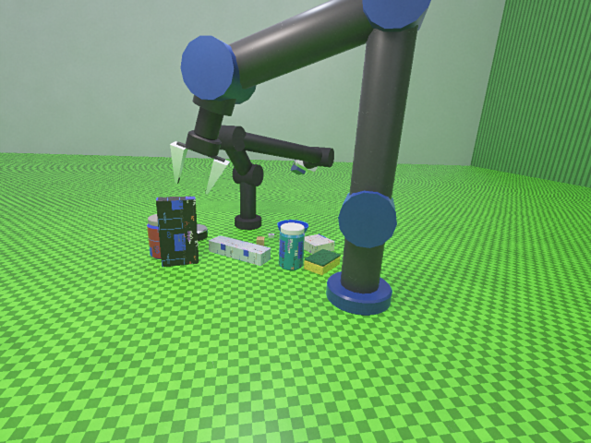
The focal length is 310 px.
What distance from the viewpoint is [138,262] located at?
31.62 inches

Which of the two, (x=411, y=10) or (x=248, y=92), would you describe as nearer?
(x=411, y=10)

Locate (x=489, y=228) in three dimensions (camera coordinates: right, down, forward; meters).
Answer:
(0.790, 0.028, 1.248)

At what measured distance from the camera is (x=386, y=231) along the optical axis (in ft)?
1.869

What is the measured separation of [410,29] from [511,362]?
0.575m

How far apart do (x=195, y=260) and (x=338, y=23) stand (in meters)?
0.622

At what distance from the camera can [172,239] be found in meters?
0.770

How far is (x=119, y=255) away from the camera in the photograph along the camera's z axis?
0.841 metres

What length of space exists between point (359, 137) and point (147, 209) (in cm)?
101.8

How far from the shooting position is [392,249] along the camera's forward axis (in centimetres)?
97.5

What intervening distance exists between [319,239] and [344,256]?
30.2 cm

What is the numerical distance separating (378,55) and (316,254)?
1.615 ft

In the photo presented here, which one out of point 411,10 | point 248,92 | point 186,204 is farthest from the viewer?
point 186,204

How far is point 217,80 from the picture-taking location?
1.844 feet

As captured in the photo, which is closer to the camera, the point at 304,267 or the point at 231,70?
the point at 231,70

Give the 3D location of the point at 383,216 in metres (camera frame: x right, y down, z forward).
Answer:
(0.162, -0.009, 0.563)

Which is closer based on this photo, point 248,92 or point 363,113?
point 363,113

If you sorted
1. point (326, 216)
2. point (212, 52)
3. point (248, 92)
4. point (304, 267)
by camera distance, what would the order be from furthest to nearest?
point (326, 216) → point (304, 267) → point (248, 92) → point (212, 52)

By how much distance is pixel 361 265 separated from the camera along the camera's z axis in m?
0.619

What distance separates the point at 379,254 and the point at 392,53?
14.18 inches

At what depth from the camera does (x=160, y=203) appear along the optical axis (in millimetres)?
735

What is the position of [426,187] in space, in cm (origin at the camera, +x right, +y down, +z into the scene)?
(88.9, -22.9, 209.0)

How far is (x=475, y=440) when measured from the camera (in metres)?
0.379
